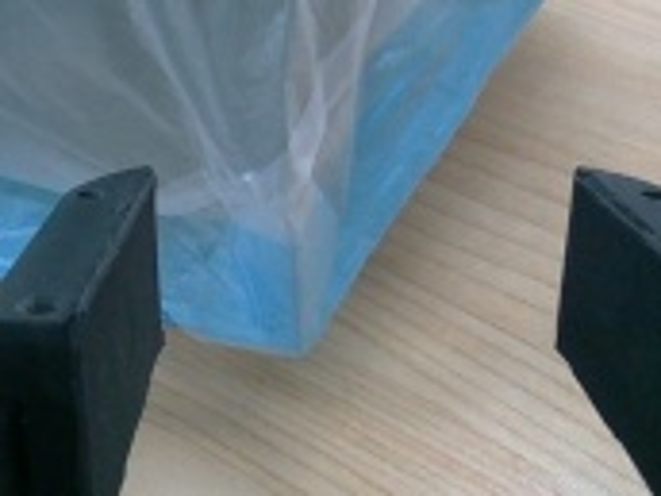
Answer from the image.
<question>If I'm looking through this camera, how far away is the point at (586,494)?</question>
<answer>Around 0.169 m</answer>
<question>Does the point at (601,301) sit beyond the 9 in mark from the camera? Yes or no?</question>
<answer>No</answer>
